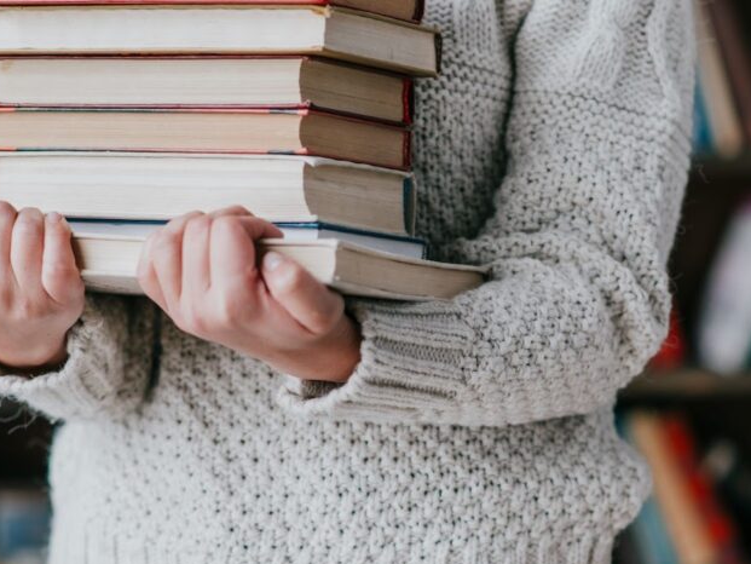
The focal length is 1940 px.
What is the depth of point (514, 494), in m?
1.093
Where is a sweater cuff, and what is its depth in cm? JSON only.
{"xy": [392, 367], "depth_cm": 97.8}
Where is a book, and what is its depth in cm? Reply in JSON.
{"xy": [315, 254], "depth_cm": 94.6}
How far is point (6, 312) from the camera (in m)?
1.006
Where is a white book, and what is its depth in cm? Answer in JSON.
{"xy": [744, 282], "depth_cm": 223.2}
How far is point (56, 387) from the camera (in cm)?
107.7
